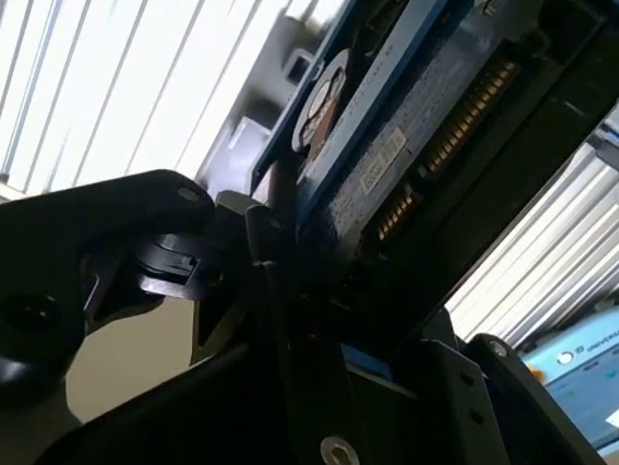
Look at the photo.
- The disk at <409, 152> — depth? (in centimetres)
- Approximately 9.8 cm.
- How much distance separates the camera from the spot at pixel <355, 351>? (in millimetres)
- The camera is 103 mm from the spot at pixel <355, 351>.
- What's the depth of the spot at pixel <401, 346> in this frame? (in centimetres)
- Around 10.4 cm.
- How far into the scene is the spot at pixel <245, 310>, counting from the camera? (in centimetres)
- Depth: 9.1 cm.
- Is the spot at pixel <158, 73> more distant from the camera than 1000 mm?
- No
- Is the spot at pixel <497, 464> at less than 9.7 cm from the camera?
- Yes
